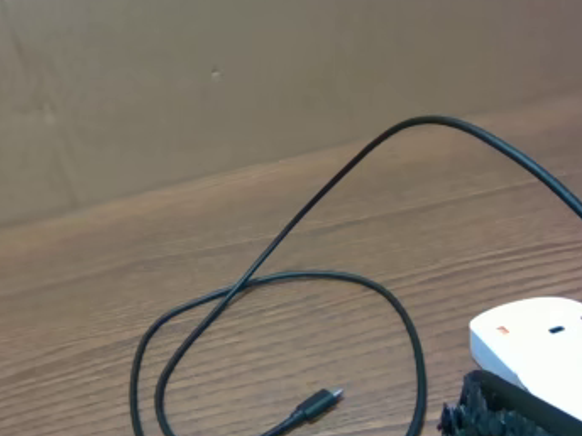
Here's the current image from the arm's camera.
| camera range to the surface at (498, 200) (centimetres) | 48 |
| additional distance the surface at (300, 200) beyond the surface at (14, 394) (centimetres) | 17 |
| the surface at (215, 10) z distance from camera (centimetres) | 55 |
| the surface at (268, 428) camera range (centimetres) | 32 |
